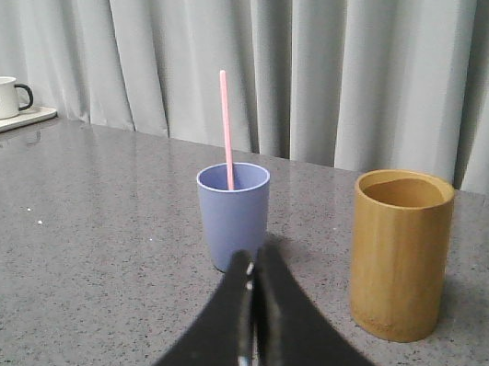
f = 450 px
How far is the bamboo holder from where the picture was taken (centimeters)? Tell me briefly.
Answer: In camera coordinates, the bamboo holder has a depth of 35.5 centimeters.
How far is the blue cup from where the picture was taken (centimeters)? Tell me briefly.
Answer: In camera coordinates, the blue cup has a depth of 44.9 centimeters.
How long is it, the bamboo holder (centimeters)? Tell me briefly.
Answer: Along its longest axis, the bamboo holder measures 14.8 centimeters.
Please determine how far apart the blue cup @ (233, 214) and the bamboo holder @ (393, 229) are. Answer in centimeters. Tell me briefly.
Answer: The straight-line distance between the blue cup @ (233, 214) and the bamboo holder @ (393, 229) is 16.0 centimeters.
